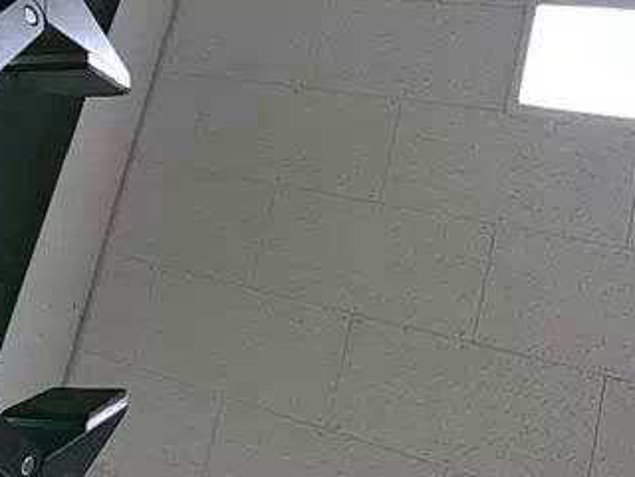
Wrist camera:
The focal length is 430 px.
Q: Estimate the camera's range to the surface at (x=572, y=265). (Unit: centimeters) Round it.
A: 100 centimeters
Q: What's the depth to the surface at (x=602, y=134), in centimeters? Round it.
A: 102 centimeters
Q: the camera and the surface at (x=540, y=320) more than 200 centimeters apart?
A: no
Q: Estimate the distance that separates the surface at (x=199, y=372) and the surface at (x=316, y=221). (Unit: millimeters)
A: 523 millimeters
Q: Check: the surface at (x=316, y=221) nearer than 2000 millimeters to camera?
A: yes
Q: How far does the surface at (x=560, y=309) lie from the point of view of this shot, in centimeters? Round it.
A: 99 centimeters
